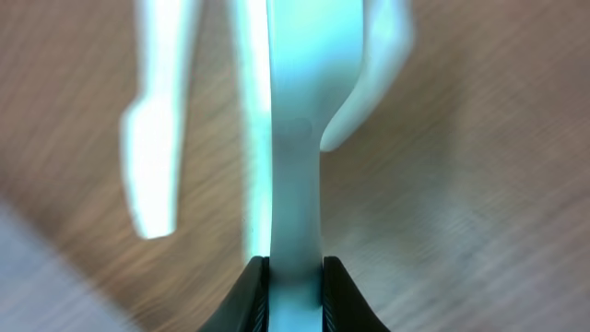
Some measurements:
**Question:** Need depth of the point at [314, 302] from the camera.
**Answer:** Estimated at 9.1 centimetres.

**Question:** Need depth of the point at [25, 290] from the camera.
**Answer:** Estimated at 21.3 centimetres.

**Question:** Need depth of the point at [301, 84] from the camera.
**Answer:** Estimated at 14.7 centimetres.

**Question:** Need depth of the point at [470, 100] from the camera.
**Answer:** Estimated at 14.7 centimetres.

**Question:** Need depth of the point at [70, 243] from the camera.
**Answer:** Estimated at 19.8 centimetres.

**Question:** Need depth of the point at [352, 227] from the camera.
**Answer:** Estimated at 17.2 centimetres.

